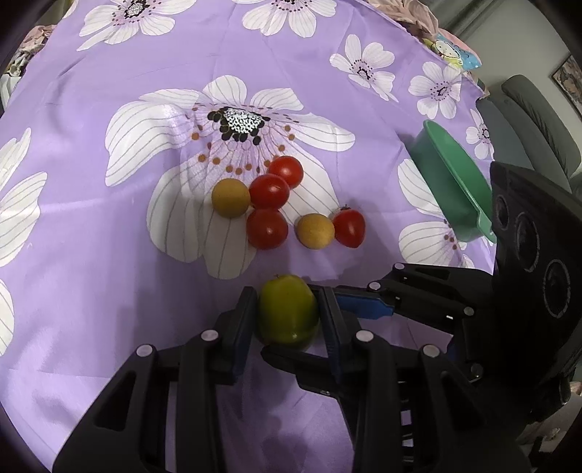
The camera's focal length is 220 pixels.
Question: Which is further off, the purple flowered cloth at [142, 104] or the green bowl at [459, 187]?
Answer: green bowl

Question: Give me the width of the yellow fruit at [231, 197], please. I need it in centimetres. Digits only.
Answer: 2.5

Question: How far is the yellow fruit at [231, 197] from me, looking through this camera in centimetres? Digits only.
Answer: 13.7

